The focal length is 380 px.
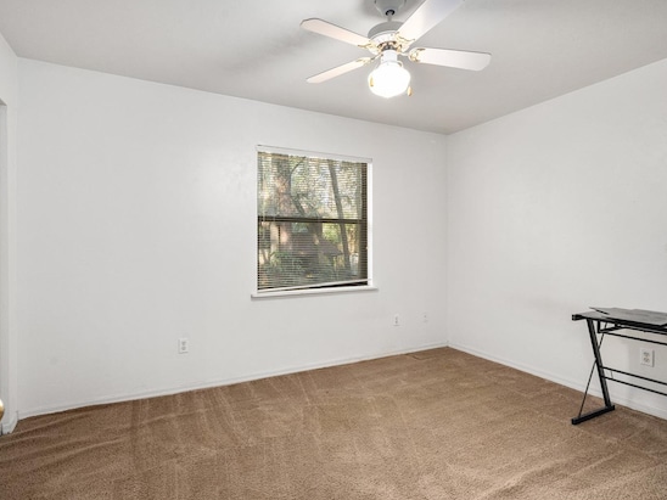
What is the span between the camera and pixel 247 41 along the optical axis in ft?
7.66

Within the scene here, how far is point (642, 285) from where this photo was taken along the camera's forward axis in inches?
112

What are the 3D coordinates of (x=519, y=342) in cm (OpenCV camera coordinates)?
(175, 88, 370)

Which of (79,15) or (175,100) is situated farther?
(175,100)

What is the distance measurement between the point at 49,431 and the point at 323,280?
7.74ft

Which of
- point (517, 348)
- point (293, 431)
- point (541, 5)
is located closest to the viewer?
point (541, 5)

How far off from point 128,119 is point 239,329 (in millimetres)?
1878

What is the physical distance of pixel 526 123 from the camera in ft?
11.8

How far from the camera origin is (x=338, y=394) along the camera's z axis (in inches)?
119

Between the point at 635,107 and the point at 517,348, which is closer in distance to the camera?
the point at 635,107

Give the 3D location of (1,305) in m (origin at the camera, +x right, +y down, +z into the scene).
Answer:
(-2.09, 0.35, 2.33)

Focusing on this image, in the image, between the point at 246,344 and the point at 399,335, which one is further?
the point at 399,335

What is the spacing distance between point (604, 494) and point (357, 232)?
106 inches

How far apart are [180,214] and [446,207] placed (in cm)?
291

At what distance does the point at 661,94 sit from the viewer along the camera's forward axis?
2708mm

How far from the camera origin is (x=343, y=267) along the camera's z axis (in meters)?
3.89

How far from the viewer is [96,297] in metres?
2.73

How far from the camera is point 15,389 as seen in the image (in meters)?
2.44

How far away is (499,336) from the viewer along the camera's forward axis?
389 cm

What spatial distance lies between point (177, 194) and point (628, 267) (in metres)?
3.47

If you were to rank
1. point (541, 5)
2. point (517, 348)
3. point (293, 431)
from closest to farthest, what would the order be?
1. point (541, 5)
2. point (293, 431)
3. point (517, 348)

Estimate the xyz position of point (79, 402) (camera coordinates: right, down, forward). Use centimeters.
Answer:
(-183, 109, 269)

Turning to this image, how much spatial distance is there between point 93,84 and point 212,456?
2655 mm
